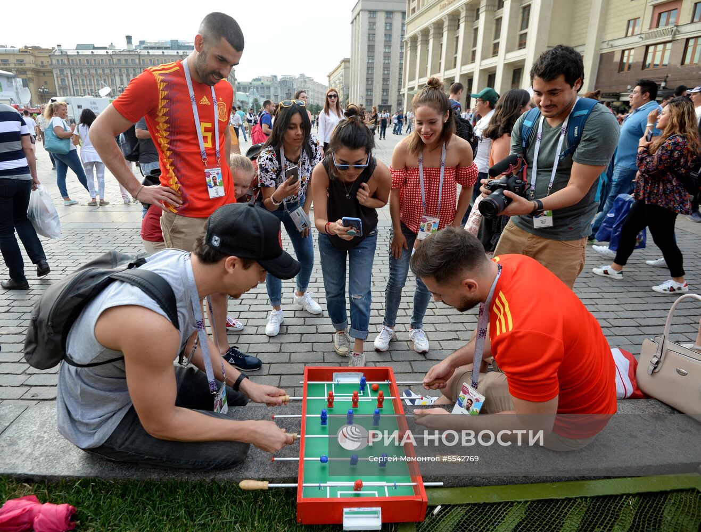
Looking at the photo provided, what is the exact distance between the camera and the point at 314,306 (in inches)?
184

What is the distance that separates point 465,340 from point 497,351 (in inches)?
89.4

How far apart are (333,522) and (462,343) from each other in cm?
247

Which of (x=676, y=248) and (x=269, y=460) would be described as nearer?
(x=269, y=460)

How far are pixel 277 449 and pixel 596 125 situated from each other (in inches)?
114

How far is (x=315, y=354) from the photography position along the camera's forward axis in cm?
386

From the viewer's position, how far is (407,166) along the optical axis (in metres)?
3.63

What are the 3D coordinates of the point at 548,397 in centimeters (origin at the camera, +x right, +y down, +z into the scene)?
(90, 60, 189)

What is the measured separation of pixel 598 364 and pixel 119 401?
2430 millimetres

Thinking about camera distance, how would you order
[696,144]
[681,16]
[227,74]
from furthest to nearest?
[681,16]
[696,144]
[227,74]

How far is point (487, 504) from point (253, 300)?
3475 mm

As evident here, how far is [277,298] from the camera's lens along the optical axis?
4262 millimetres

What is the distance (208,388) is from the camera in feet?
8.48

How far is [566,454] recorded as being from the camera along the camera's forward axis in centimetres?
243

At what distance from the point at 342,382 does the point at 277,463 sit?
671 millimetres

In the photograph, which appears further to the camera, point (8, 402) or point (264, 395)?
point (8, 402)

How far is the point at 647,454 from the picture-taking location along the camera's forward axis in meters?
2.45

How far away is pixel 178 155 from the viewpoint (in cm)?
300

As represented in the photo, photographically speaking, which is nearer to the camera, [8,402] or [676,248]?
[8,402]

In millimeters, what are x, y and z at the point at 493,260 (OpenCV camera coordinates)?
(809, -29, 2363)

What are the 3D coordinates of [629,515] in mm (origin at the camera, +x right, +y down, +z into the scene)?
(1449, 1296, 2166)

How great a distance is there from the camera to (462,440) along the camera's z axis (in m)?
2.40

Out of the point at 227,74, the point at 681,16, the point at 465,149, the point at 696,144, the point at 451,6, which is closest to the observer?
the point at 227,74
